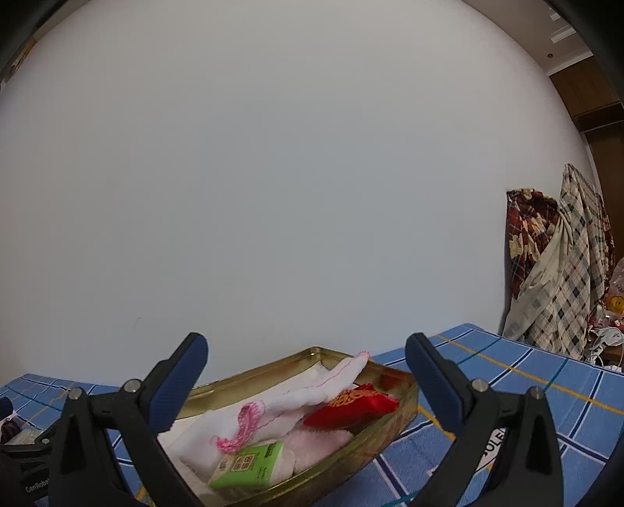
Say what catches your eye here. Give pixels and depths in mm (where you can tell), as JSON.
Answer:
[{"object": "green tissue pack", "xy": [249, 466], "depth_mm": 144}, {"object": "red pouch", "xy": [355, 406], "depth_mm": 186}, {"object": "gold metal tin", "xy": [272, 364], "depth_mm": 344}, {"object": "smiley bag", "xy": [616, 302]}]

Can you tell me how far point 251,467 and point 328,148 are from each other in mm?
452

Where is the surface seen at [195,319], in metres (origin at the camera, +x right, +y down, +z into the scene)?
(-0.187, 0.087, 0.369)

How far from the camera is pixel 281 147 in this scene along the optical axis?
0.37 metres

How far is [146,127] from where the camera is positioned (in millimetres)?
323

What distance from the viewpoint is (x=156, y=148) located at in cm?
33.3

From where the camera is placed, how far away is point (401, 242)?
16.47 inches

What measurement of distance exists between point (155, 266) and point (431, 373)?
41.5 centimetres

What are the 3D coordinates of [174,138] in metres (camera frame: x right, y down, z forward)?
(-0.237, -0.232, 0.337)

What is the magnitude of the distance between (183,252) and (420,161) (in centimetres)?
47.8

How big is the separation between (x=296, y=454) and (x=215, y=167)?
1.347ft

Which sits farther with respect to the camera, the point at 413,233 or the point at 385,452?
the point at 413,233

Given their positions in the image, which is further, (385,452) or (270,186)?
(270,186)

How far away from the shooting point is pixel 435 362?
7.7cm

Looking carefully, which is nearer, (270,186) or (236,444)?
(236,444)

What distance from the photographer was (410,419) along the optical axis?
0.702 ft

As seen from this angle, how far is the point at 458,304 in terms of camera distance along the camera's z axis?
1.492 ft

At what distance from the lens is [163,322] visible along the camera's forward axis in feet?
1.18
